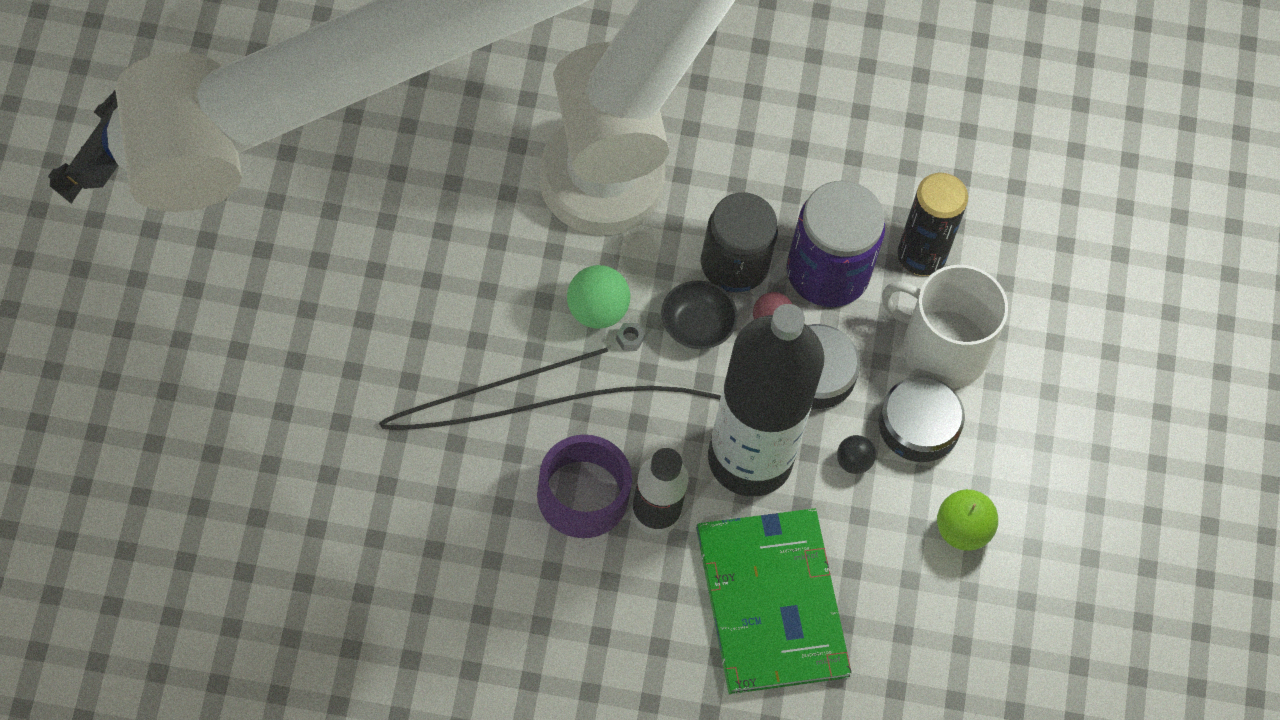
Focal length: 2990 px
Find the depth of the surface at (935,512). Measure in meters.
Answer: 3.04
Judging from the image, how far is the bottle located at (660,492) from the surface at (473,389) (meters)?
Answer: 0.25
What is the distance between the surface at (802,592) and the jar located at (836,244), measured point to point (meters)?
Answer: 0.35
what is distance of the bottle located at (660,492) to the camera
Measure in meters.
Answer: 2.92
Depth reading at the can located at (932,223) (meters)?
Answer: 3.05
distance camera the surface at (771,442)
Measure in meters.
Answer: 2.91
